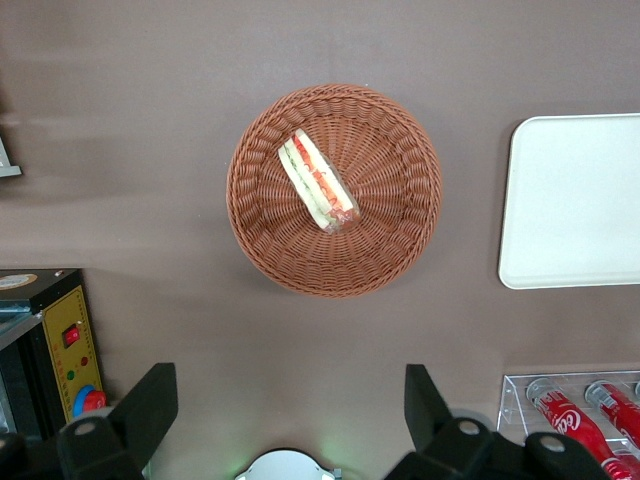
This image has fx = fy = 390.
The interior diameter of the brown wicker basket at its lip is 27.4 cm.
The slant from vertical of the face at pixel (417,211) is 31°.
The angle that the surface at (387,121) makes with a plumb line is 25°.
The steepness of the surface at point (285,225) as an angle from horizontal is 1°.
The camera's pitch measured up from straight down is 16°.
